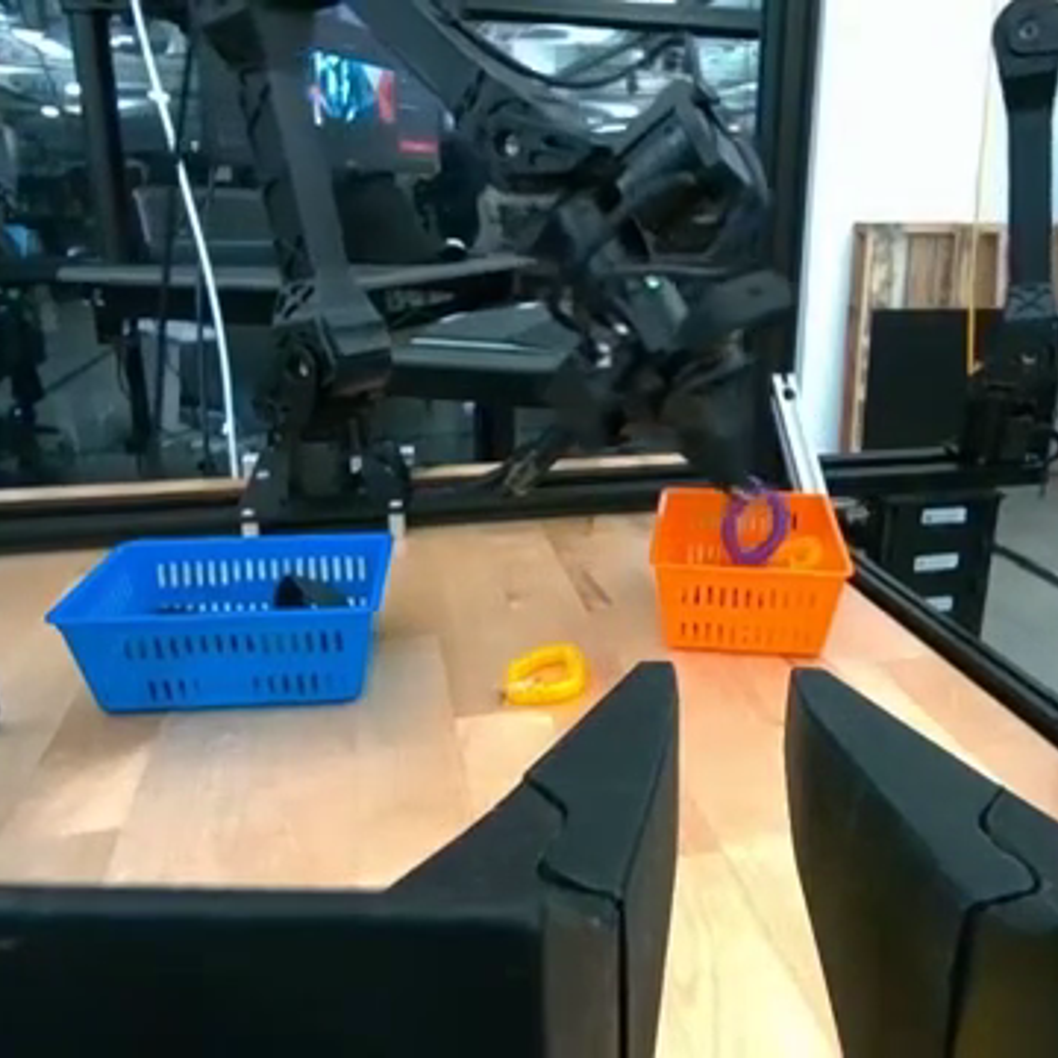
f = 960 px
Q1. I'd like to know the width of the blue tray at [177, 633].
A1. ~14.2 cm.

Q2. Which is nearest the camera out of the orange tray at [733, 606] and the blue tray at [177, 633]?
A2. The blue tray.

